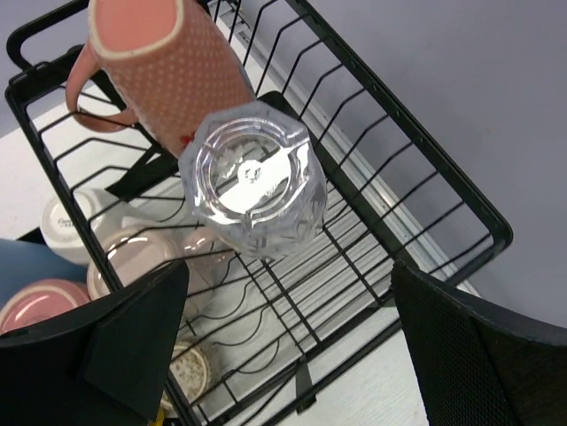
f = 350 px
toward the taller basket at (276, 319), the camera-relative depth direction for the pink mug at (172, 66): farther
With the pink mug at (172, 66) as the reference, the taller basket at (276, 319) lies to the right in the picture.
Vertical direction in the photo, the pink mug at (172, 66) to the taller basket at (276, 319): down.
